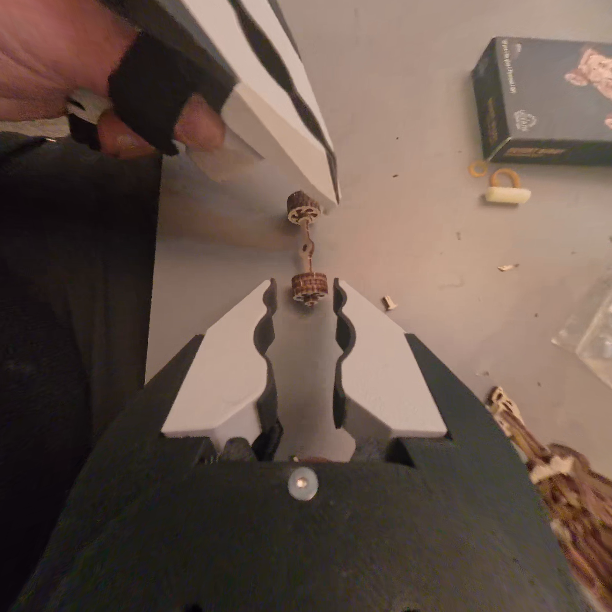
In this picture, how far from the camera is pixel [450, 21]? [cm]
22.7 centimeters
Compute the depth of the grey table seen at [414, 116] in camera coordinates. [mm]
203 millimeters
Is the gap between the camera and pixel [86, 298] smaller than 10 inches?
yes
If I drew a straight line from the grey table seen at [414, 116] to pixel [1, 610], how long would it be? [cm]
38.1 centimeters
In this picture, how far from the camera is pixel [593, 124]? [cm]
17.4 centimeters
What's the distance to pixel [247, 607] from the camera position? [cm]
3.6 centimeters
